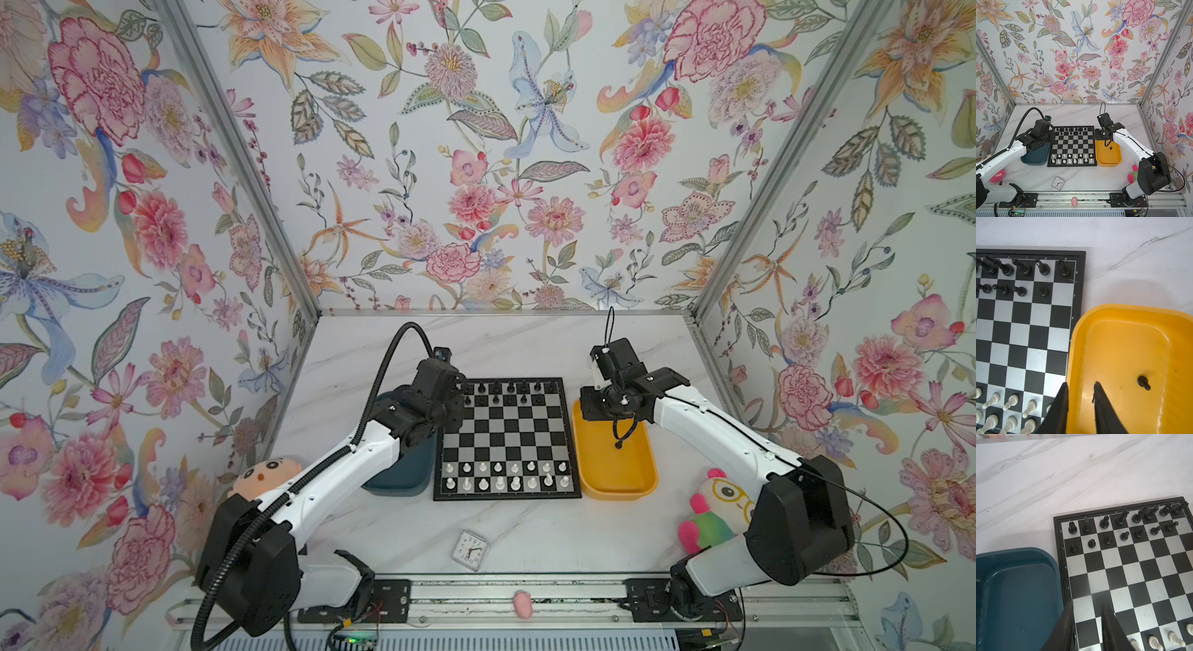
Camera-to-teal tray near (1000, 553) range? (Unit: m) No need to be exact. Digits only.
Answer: 0.19
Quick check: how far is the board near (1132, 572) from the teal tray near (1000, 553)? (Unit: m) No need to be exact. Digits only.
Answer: 0.23
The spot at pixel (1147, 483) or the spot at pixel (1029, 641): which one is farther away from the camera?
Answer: spot at pixel (1147, 483)
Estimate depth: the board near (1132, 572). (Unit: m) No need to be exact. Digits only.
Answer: 0.24
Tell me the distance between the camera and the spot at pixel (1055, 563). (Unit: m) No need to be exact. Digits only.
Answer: 0.19
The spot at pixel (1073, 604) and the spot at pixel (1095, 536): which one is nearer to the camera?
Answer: spot at pixel (1073, 604)
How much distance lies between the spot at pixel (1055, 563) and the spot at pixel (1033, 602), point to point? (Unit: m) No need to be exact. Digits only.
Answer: 0.10
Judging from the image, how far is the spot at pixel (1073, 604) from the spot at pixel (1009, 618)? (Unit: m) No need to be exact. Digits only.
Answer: 0.12
